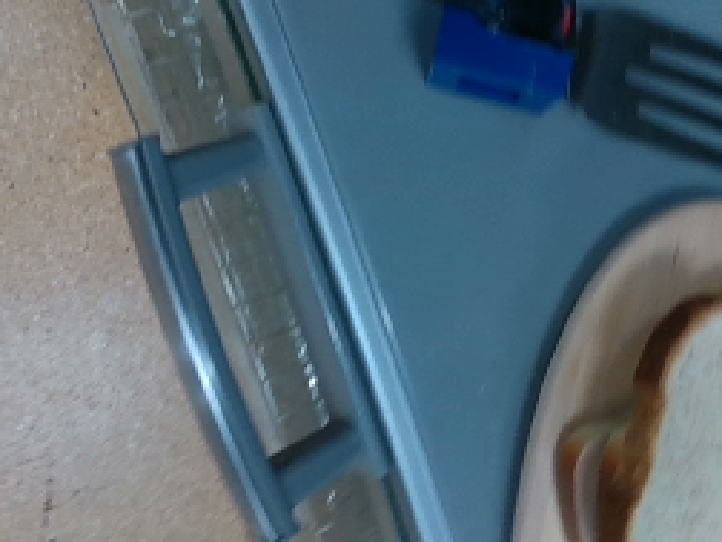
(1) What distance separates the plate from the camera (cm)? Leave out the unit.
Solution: 29.6
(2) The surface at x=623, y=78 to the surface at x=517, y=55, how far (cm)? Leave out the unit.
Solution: 7.5
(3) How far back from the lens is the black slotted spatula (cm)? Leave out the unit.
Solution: 31.3
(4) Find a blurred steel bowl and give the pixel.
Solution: Not found.
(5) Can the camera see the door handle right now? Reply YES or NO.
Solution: YES.
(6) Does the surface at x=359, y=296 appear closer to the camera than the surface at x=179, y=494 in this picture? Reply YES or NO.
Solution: YES.
